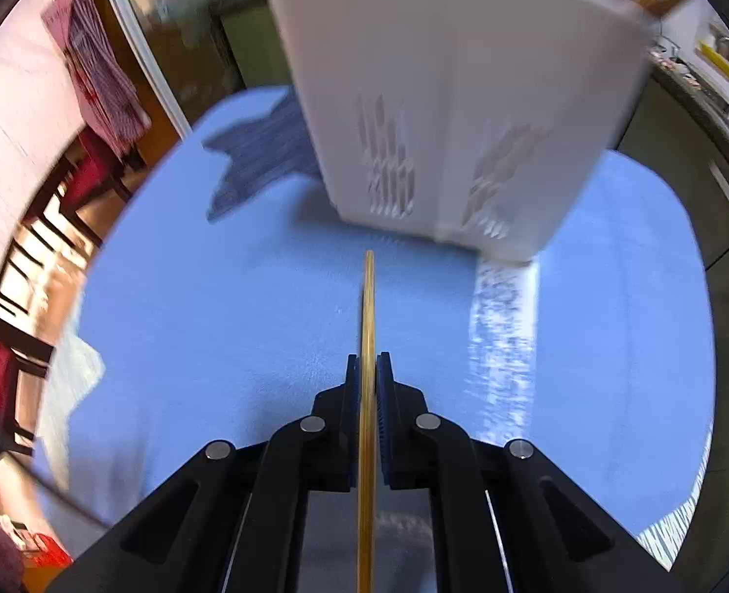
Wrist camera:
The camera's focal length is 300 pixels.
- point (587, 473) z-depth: 11.2 cm
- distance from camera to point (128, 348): 17.3 cm
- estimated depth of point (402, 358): 15.5 cm
